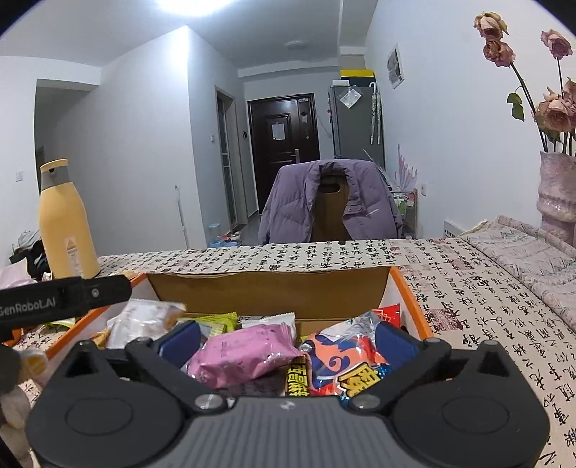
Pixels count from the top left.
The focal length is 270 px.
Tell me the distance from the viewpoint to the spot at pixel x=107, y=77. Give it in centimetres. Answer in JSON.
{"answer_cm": 215.1}
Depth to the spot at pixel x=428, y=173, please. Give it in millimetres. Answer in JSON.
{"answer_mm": 1509}
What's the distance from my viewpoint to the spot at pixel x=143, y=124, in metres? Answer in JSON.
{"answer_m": 2.362}
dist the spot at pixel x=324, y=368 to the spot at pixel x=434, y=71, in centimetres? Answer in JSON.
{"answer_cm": 164.6}
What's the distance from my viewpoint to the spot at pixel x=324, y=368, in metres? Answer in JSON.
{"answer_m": 0.160}
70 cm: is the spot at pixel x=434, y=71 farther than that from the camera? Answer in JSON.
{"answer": true}
